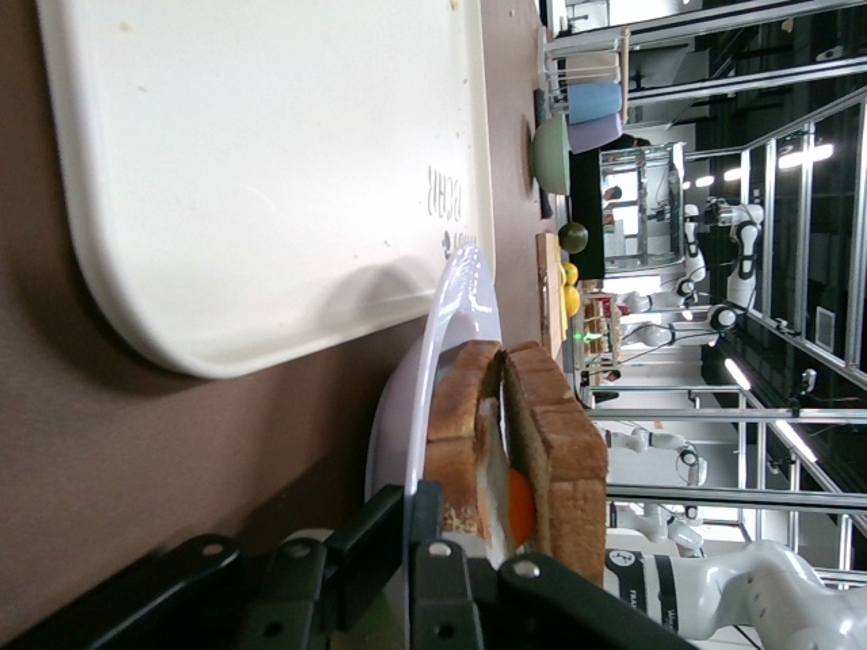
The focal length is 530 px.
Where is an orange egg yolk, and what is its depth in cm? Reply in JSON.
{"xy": [522, 504], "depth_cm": 20.0}
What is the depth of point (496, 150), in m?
0.57
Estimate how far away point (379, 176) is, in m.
0.24
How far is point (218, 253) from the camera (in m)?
0.14
